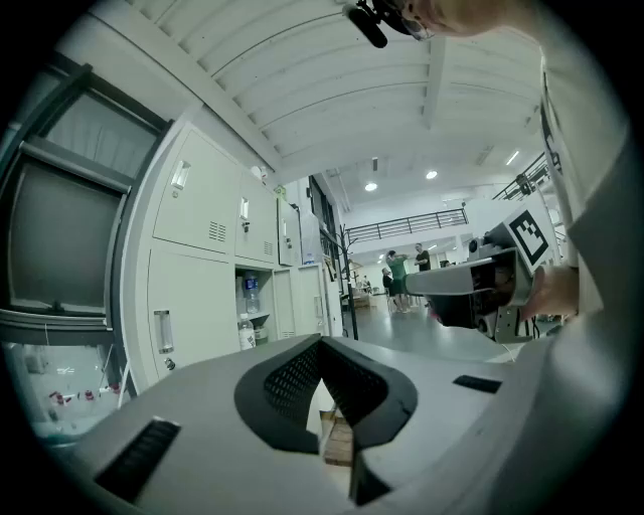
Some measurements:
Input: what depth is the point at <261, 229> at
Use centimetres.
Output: 69.9 cm
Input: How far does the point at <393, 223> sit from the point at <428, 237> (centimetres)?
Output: 144.2 cm
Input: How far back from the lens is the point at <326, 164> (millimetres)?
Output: 1606 mm
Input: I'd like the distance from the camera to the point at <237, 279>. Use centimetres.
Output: 77.6 cm
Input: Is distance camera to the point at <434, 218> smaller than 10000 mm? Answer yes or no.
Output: yes
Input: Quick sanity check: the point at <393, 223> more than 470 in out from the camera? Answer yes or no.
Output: no
